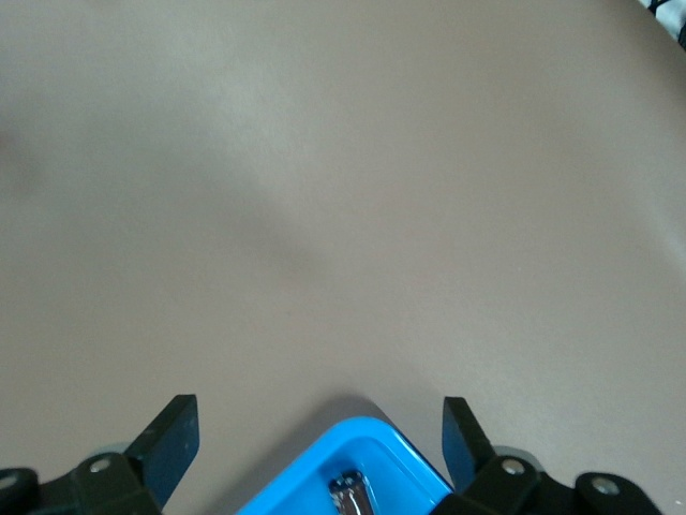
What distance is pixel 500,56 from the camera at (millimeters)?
347 mm
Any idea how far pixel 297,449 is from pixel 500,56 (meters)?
0.370 m
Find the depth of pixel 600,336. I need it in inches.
13.6 in
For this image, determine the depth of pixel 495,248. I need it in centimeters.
34.6 cm
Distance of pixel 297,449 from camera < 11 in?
no
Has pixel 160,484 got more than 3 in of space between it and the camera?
yes
